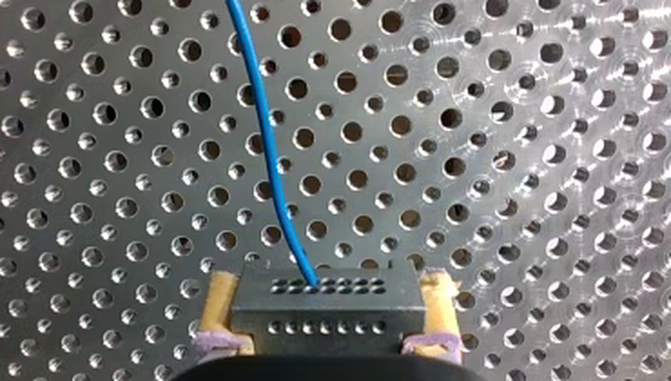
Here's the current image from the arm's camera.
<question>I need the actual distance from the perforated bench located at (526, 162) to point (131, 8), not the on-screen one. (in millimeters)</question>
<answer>166 millimeters.</answer>
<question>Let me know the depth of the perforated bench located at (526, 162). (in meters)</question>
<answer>0.218 meters.</answer>
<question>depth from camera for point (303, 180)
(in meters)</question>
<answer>0.226 meters.</answer>
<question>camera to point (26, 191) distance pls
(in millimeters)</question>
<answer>228 millimeters.</answer>
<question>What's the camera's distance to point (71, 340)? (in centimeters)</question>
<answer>24.7 centimeters.</answer>
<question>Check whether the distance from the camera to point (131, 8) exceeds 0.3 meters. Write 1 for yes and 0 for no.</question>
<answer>0</answer>
